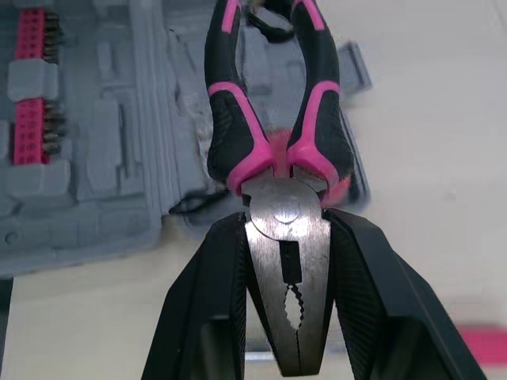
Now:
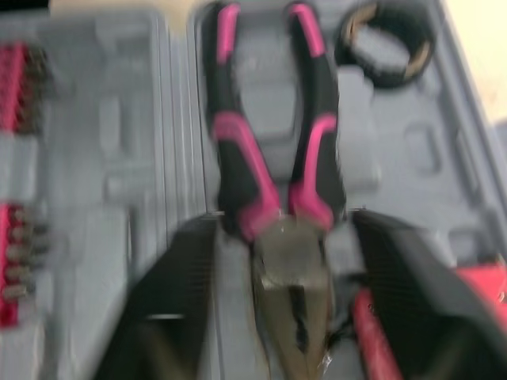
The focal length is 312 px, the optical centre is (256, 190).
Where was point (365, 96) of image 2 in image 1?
[264, 44]
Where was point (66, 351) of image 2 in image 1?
[82, 182]
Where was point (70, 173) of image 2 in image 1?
[79, 87]
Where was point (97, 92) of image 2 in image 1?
[94, 41]
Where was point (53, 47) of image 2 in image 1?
[63, 13]
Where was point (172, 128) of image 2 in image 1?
[145, 60]
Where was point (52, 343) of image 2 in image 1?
[73, 178]
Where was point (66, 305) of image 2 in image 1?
[81, 158]
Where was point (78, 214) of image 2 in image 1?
[86, 109]
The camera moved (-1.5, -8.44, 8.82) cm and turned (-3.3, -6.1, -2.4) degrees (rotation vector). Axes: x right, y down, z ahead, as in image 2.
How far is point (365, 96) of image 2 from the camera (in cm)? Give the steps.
In image 1: (264, 44)
Lens distortion: small
Without the rotation = (264, 44) rotated by (3.3, 6.1, 2.4) degrees = (305, 21)
Disparity in y = 21 - 96 = -75 px
Pixels from centre = 21 - 190 = -169 px
Depth = (focal length * move down - pixels from centre * move ahead) / disparity = (312 * (-8.44) - (-169) * 8.82) / (-75) = (-2633.28 - (-1490.58)) / (-75) = -1142.7 / (-75) = 15.2 cm
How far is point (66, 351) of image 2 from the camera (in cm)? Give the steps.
In image 1: (82, 182)
Lens distortion: small
Without the rotation = (82, 182) rotated by (3.3, 6.1, 2.4) degrees = (124, 159)
Disparity in y = 159 - 351 = -192 px
Pixels from centre = 159 - 190 = -31 px
Depth = (focal length * move down - pixels from centre * move ahead) / disparity = (312 * (-8.44) - (-31) * 8.82) / (-192) = (-2633.28 - (-273.42)) / (-192) = -2359.86 / (-192) = 12.3 cm
